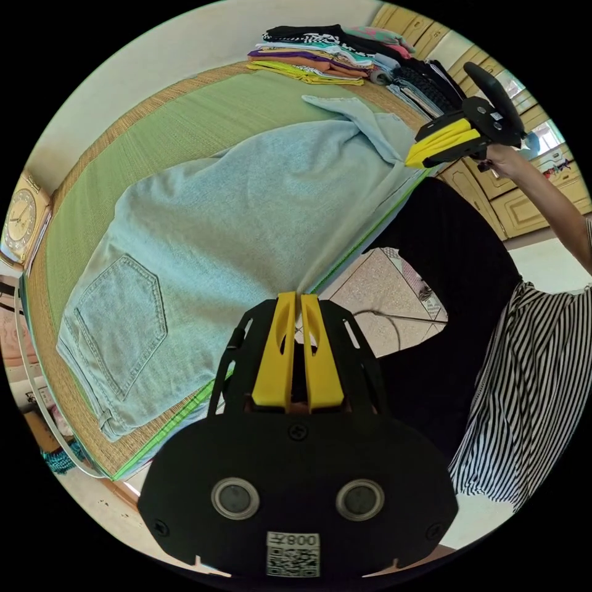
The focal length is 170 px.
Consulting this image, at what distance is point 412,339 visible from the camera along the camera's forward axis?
3.851ft

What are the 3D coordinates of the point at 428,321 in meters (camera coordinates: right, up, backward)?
(1.035, -0.168, -1.177)

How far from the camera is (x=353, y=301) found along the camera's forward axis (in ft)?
3.456

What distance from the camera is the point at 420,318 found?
3.832 feet

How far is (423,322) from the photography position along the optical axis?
3.843ft

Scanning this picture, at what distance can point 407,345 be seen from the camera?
1172 millimetres

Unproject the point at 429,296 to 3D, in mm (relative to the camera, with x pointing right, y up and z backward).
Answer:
(1018, 30, -1148)

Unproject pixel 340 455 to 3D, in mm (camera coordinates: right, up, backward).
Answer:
(12, -47, -39)

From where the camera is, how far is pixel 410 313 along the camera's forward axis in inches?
45.13

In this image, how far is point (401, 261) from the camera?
1.062m

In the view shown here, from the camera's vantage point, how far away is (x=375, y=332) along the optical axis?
110.9 cm

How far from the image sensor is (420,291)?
1131 millimetres
